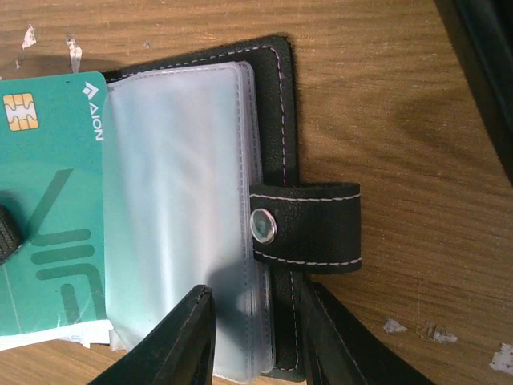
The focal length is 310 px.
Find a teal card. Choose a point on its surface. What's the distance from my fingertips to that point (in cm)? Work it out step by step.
Where the fingertips would meet: at (259, 301), depth ≈ 9.6 cm
Teal card: at (52, 281), depth ≈ 10.6 cm
Forward = object depth - fingertip depth = 10.6 - 9.6 = 1.0 cm
Right of the fingertips ≈ -7.0 cm
Down from the fingertips ≈ -0.3 cm
Total distance = √(forward² + right² + down²) = √(1.0² + (-7.0)² + (-0.3)²) = 7.1 cm
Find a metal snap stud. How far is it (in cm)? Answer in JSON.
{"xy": [262, 224], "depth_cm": 8.2}
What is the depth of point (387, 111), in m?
0.082
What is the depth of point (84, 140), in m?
0.101
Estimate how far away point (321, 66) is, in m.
0.086
